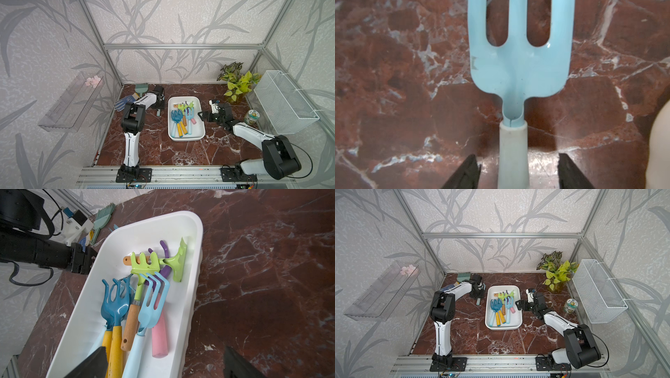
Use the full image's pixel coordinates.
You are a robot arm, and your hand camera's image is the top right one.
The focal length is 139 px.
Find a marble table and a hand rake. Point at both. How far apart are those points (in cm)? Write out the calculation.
Marble table: pixel (394, 66), depth ≈ 9.3 cm
Hand rake: pixel (519, 66), depth ≈ 8.4 cm
Gap across the image ≈ 8.4 cm
Depth gap = 9.3 - 8.4 = 0.9 cm
Total distance = √(gap across the image² + depth gap²) = √(8.4² + 0.9²) = 8.4 cm
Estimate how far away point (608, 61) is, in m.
0.094
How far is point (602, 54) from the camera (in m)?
0.093
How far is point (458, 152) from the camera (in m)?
0.103
